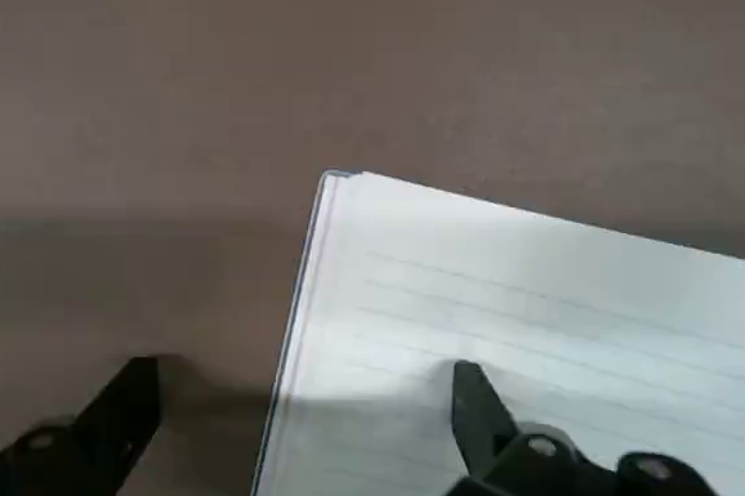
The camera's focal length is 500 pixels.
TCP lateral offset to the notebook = 0.084 m to the right
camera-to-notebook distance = 0.139 m
